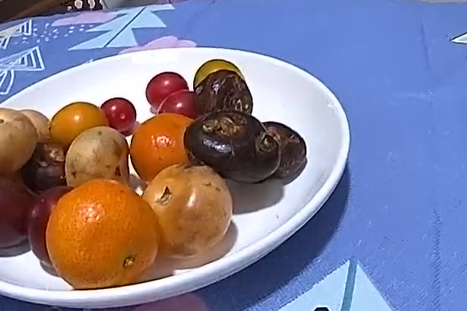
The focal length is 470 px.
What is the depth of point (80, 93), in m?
0.364
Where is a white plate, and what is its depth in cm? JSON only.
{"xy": [325, 117], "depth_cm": 27.1}
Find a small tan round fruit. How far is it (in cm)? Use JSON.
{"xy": [96, 151], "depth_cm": 23.9}
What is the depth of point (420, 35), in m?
0.419
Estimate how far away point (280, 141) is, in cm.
25.5
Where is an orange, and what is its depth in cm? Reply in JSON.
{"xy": [101, 233], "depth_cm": 17.5}
